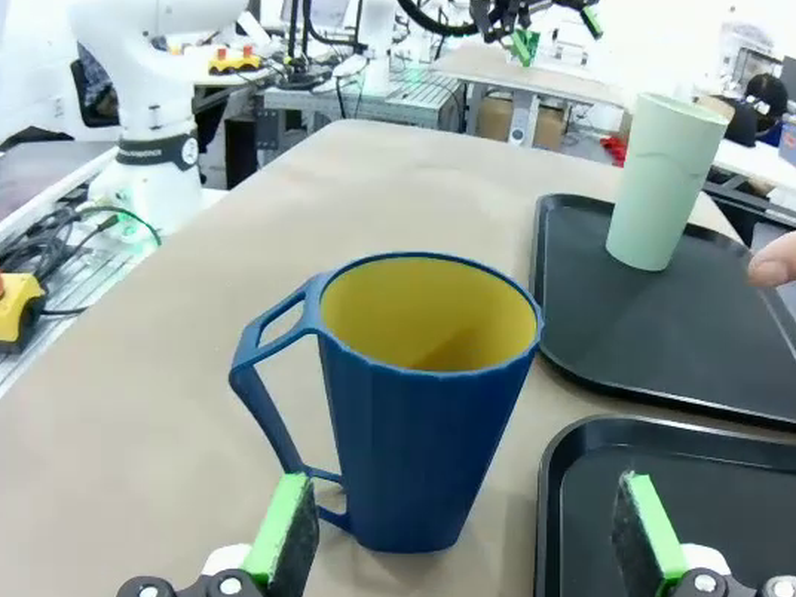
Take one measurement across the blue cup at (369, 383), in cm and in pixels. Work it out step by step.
Actual size ≈ 10.0 cm
Endpoints: (243, 331), (500, 437)
Size in the image = √((500 - 243)² + (437 - 331)²) = 278 px
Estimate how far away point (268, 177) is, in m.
0.566
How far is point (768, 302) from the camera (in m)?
0.483
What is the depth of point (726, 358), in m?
0.392
